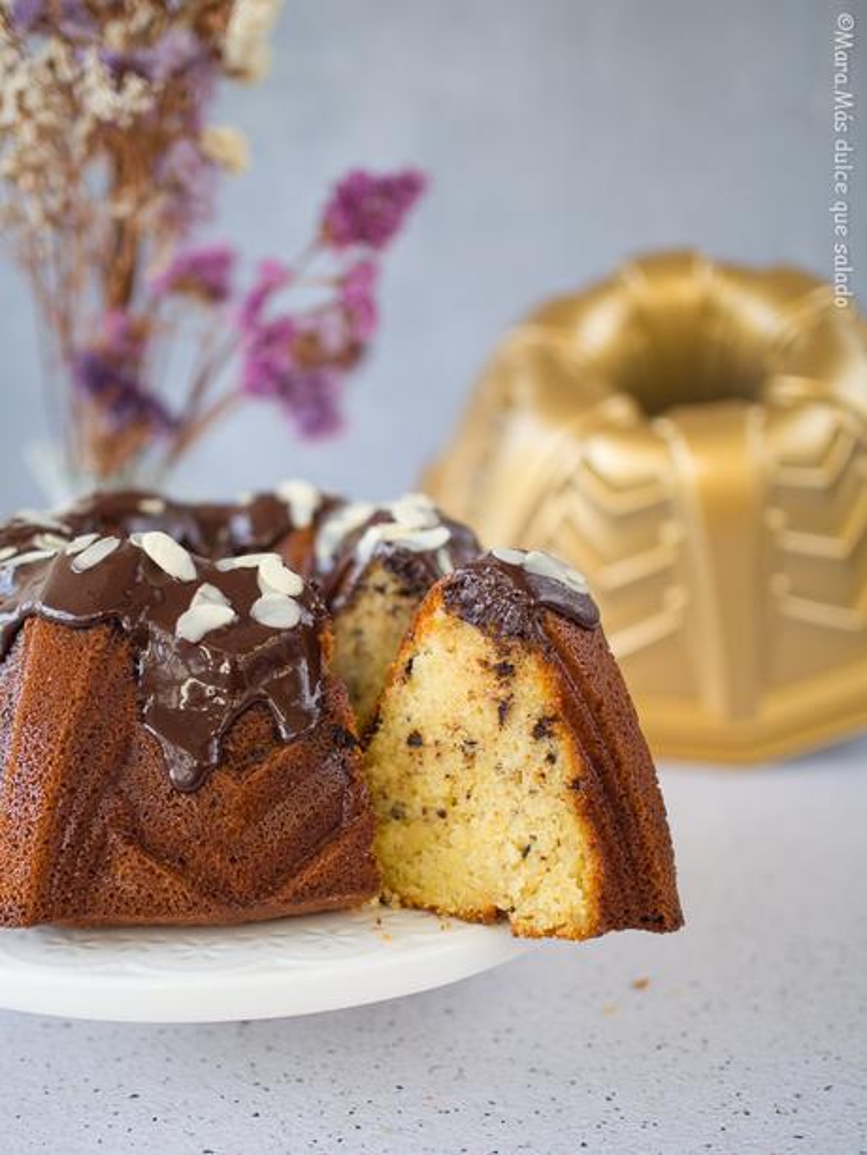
Which has more distance from the camera: the cake slice at x=517, y=762 or the bundt pan center hole? the bundt pan center hole
Would you say point x=818, y=701 is behind point x=227, y=622, depth-wise, from the camera's view? yes
Need depth of point x=68, y=622 from the camera. 20.5 inches
From this vantage point, how far off is point x=519, y=600? 20.8 inches
Say how far the cake slice at x=517, y=762 is from the bundt pan center hole at x=688, y=357. 14.9 inches
Judging from the image, how far is point x=68, y=622 from point x=227, y=622? 1.5 inches
How far is point x=818, y=701 to point x=519, y=600? 11.0 inches
